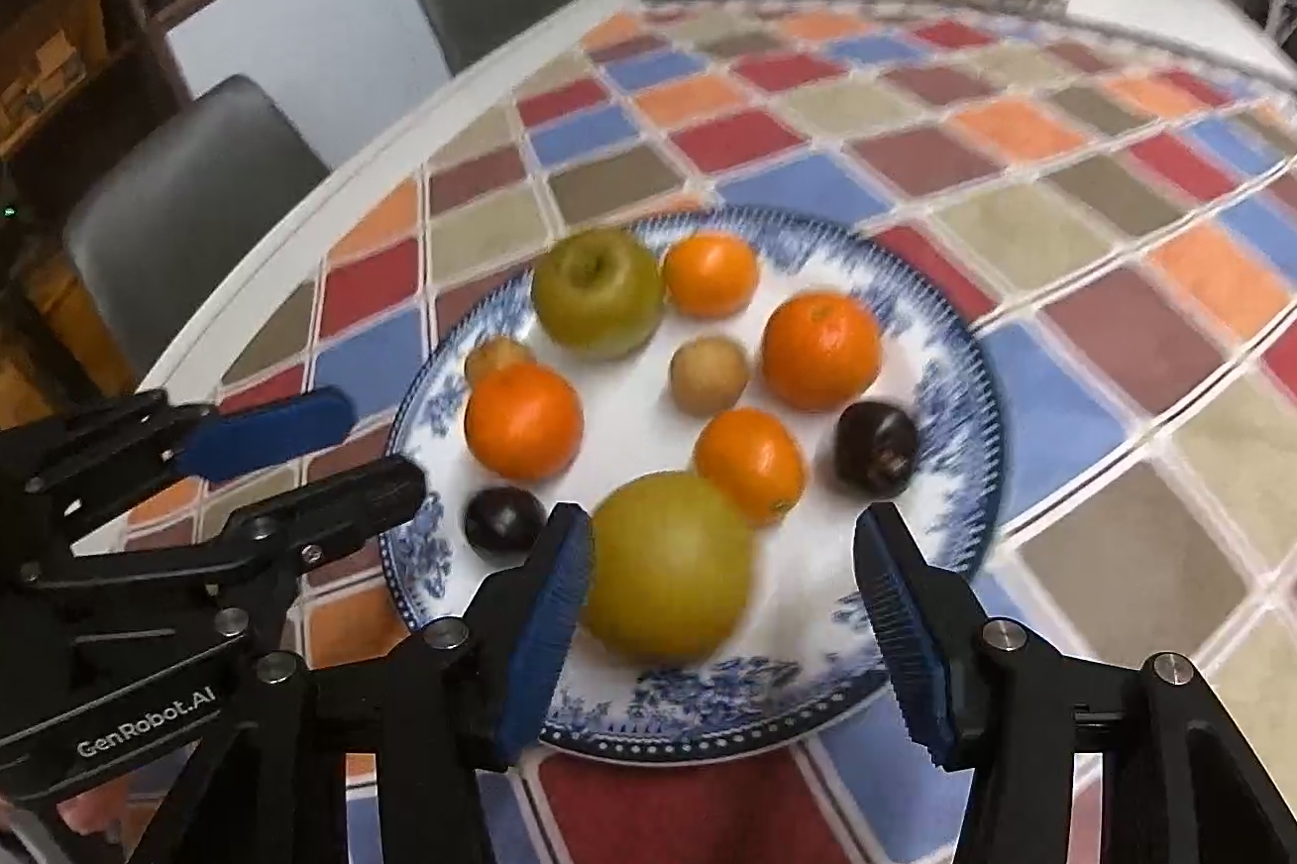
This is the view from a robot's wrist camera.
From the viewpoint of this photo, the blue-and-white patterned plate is 14.1 centimetres away.
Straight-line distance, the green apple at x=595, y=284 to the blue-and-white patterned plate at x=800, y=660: 13.4 centimetres.
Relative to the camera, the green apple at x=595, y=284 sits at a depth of 20.3 centimetres.
